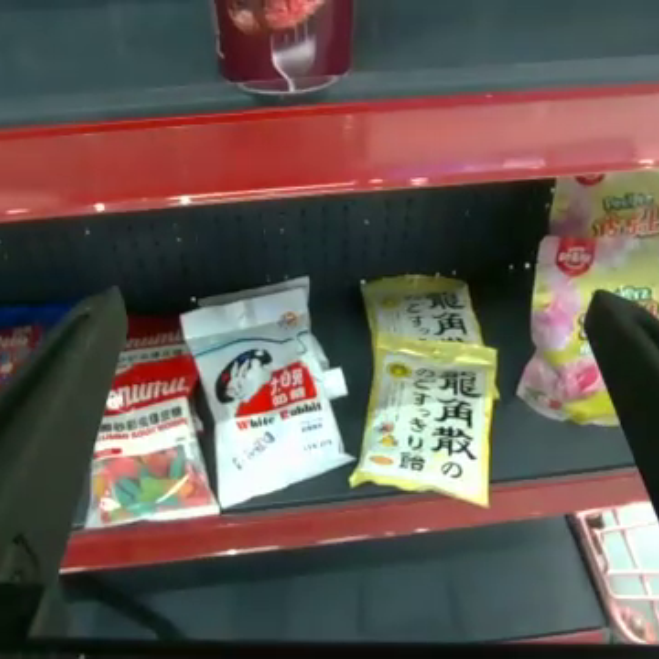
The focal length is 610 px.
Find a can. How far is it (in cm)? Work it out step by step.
Position in the image: (282, 37)
Edges: (218, 48), (352, 48)
Apparent span = 352 − 218 = 134 px
Real span ≈ 6.0 cm
Depth = focal length × real span / apparent span = 610 × 6.0 / 134 = 27.3 cm
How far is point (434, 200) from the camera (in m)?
0.697
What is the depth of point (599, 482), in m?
0.612
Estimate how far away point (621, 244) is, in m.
0.548
